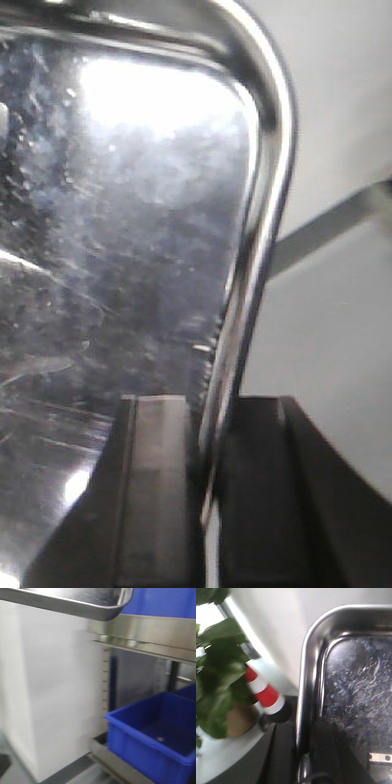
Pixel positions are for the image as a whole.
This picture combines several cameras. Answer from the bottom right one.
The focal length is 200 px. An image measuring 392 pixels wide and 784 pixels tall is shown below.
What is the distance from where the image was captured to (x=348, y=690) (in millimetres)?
143

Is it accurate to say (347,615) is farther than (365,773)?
Yes

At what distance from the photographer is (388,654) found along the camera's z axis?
0.466ft

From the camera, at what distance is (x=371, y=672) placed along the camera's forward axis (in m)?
0.143

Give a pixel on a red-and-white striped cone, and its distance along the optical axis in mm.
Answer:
(264, 694), 1015 mm

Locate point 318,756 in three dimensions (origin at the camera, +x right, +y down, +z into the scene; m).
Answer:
(0.010, 0.028, 0.081)

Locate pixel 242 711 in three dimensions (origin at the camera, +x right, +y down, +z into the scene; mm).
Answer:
(-298, 147, 1185)

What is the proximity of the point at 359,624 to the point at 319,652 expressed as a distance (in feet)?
0.112

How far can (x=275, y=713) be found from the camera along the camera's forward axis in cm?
108.9

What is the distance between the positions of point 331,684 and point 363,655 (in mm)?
32

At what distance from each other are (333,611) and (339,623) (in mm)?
10

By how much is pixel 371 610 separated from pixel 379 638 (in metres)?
0.024

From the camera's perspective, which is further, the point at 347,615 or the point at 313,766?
the point at 347,615

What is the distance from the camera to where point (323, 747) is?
86 millimetres

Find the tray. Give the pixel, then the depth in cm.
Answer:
[378,690], 14.1 cm

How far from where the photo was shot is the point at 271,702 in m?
1.051

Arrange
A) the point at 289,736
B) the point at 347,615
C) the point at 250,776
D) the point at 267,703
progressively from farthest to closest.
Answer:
1. the point at 267,703
2. the point at 347,615
3. the point at 289,736
4. the point at 250,776

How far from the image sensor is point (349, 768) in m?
0.073

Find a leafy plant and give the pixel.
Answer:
(202, 669)

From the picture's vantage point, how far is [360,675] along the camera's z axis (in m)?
0.143
